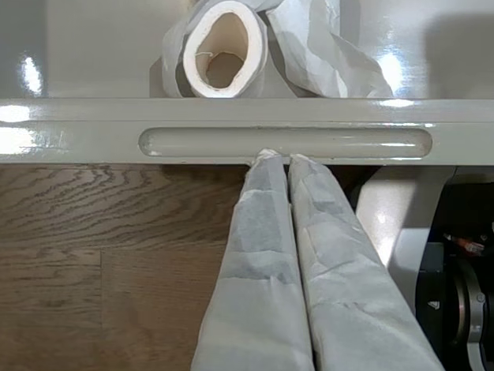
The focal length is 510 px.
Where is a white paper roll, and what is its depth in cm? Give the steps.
Position in the image: (226, 43)
Edge pixels: (184, 48), (267, 48)
Size in the image = 267 - 184 = 83 px
Physical size ≈ 5.3 cm
Depth = focal length * physical size / size in the image = 510 * 5.3 / 83 = 32.6 cm
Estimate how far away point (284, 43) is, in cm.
39.9
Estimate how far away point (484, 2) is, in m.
0.415
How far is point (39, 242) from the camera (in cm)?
83.6
